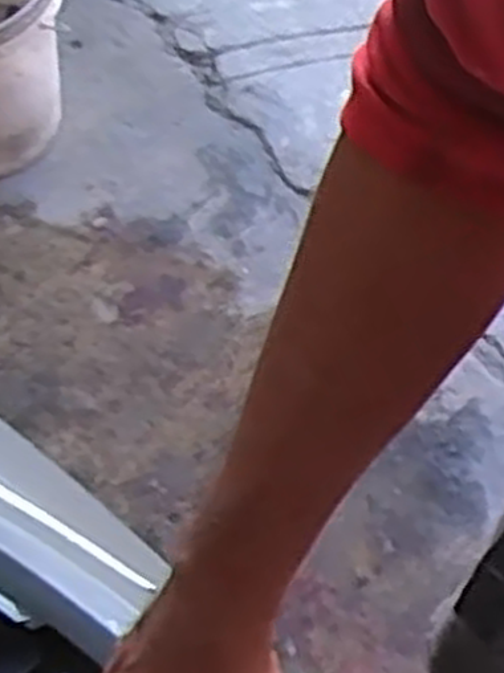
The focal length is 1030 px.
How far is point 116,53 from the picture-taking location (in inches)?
65.50

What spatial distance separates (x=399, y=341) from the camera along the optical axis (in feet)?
1.310

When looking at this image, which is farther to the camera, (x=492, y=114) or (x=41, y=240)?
(x=41, y=240)

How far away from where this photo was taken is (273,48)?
1.757m

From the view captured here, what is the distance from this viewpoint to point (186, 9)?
175.7cm

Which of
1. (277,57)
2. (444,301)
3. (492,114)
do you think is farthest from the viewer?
(277,57)

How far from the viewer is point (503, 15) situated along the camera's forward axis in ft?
1.014

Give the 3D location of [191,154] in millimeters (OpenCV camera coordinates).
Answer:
(-94, -285, 1589)

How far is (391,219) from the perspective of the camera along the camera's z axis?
14.42 inches

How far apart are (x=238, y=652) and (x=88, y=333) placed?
3.450 feet

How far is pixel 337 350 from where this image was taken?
1.296ft

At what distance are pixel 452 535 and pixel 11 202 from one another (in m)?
0.786

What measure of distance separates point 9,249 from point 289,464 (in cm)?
116.3

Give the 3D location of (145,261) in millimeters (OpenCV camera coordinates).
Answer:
(-156, -110, 1499)

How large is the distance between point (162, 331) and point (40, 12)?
0.470 meters

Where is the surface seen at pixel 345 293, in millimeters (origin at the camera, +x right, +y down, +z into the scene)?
(35, -16, 382)

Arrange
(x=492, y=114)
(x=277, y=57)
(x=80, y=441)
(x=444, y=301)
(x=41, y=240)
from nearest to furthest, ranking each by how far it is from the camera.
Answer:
(x=492, y=114)
(x=444, y=301)
(x=80, y=441)
(x=41, y=240)
(x=277, y=57)

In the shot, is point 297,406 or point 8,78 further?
point 8,78

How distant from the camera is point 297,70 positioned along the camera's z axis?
5.765ft

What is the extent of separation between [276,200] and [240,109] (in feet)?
0.558

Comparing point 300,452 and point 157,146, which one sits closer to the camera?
point 300,452

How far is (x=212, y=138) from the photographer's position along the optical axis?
160.0 centimetres

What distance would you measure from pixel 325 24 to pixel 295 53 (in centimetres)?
14.1
